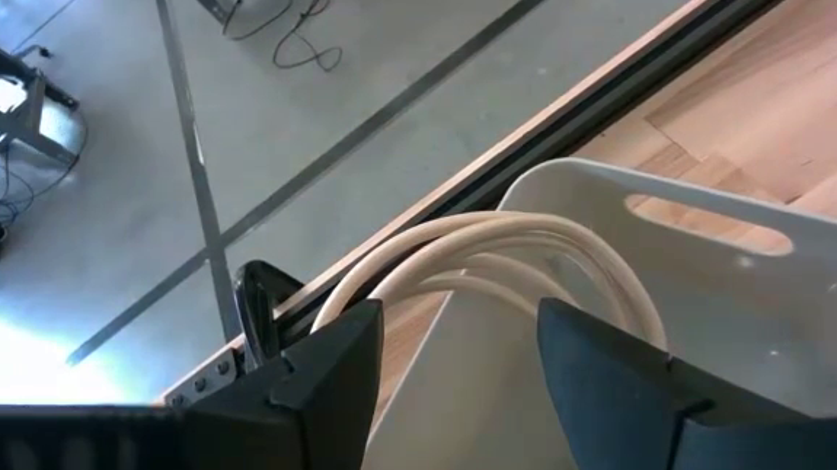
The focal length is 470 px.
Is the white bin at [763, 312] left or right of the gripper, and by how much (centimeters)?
Right by 14.2 centimetres.
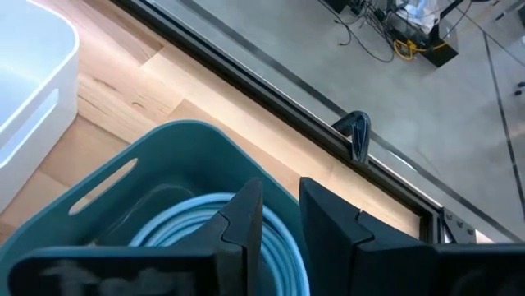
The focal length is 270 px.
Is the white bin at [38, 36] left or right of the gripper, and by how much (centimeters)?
Left by 16.5 centimetres.
